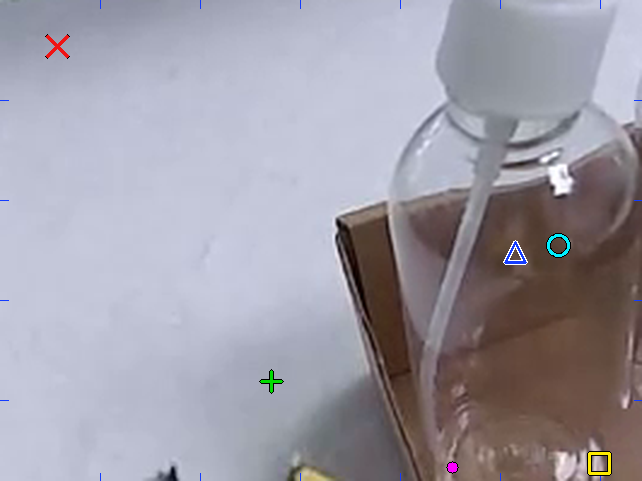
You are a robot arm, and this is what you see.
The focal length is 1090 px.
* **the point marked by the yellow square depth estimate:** 23.4 cm
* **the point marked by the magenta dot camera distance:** 21.4 cm
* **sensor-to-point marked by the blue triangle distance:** 16.7 cm
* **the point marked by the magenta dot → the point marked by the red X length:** 23.4 cm
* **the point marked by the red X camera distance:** 38.2 cm
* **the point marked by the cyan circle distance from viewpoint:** 16.6 cm
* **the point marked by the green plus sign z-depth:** 26.6 cm
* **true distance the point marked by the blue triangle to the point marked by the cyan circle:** 0.6 cm
